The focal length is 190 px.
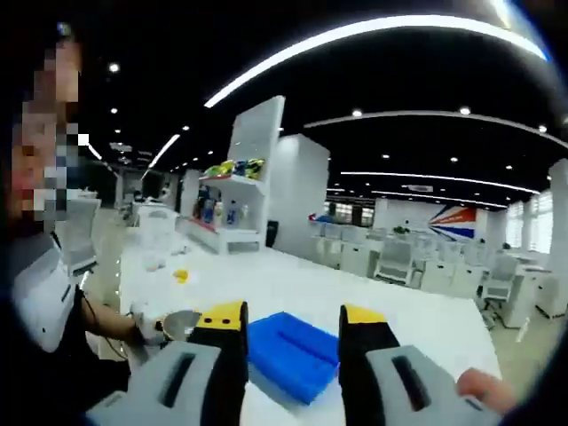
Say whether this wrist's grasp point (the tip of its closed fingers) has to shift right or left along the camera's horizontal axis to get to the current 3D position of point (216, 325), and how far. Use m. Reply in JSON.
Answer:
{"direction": "left", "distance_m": 0.048}

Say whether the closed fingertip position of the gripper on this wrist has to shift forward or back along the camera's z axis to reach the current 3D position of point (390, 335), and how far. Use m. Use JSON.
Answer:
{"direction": "back", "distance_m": 0.064}

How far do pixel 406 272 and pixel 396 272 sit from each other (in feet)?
0.480

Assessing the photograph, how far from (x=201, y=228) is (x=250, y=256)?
473 millimetres

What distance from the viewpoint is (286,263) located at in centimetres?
124.0

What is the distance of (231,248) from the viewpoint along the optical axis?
1404mm

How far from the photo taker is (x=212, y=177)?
140.3 centimetres

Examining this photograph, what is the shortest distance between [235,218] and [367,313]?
1.535m

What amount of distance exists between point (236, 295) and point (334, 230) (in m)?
2.320

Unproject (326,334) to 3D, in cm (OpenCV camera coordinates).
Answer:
(7.8, 28.8, 37.5)

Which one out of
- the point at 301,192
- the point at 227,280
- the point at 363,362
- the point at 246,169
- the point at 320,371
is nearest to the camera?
the point at 363,362

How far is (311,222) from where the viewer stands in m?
3.044

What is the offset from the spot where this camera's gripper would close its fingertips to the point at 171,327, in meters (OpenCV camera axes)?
(-0.158, 0.081, 0.030)

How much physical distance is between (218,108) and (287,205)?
2281 millimetres

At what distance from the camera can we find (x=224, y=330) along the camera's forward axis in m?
0.070

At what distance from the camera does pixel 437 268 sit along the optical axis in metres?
1.699

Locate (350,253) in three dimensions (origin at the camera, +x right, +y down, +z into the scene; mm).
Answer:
(790, 557, 2496)

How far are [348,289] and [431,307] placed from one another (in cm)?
45.0

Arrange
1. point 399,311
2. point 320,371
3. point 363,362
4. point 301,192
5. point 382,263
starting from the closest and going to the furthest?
point 363,362
point 320,371
point 399,311
point 382,263
point 301,192

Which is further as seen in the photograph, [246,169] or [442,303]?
[246,169]

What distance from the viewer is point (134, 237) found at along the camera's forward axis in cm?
102.3

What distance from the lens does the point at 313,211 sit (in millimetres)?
3652

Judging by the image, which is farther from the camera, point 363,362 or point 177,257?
point 177,257

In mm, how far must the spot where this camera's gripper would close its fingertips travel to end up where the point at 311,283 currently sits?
844

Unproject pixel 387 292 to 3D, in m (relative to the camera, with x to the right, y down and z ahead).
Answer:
(0.495, 0.417, 0.838)

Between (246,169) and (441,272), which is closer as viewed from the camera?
(246,169)

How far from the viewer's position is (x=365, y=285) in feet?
3.079
